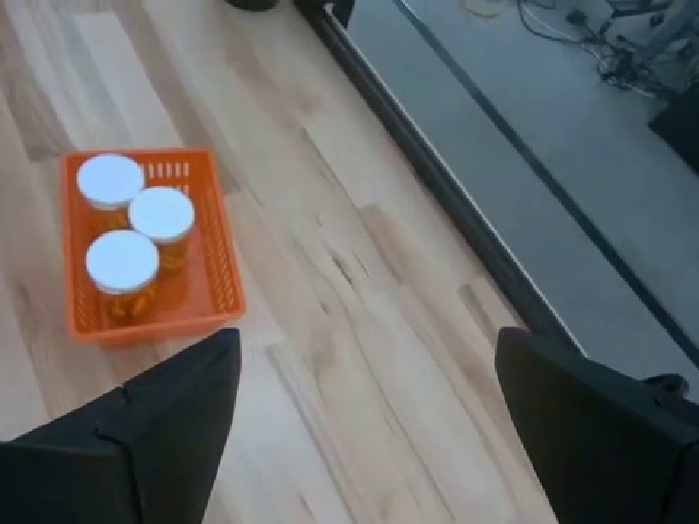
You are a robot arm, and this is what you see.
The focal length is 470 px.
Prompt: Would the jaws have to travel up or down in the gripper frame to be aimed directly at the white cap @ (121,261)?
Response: down

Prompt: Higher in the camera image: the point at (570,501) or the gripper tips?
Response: the gripper tips

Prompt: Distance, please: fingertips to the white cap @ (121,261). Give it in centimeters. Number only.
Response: 24.9

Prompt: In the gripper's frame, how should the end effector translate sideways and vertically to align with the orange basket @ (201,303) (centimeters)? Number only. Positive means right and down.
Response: [-11.1, 10.8]

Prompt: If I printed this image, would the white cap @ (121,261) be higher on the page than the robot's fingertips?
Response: yes

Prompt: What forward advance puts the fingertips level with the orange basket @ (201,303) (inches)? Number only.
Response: 9.9

